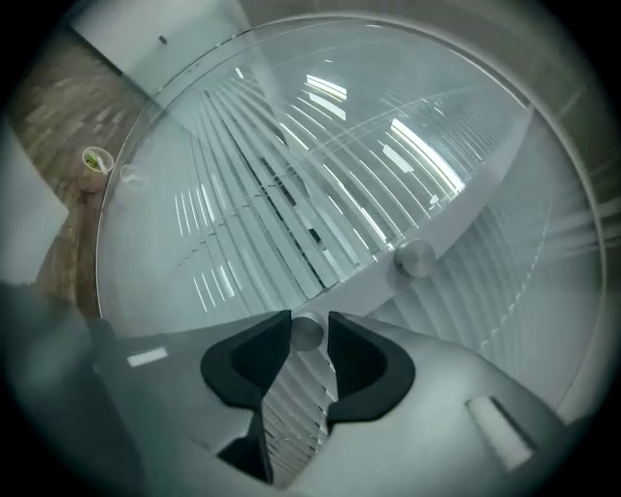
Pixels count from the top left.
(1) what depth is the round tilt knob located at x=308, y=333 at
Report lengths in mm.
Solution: 103 mm, roughly.
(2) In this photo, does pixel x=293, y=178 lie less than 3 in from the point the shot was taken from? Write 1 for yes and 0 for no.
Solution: 0
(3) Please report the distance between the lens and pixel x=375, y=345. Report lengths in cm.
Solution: It's about 6.2 cm away.
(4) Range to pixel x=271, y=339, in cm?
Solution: Approximately 8.6 cm.
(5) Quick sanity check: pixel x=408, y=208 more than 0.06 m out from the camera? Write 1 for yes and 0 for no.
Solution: 1
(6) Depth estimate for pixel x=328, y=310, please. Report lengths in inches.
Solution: Maybe 4.7 in.
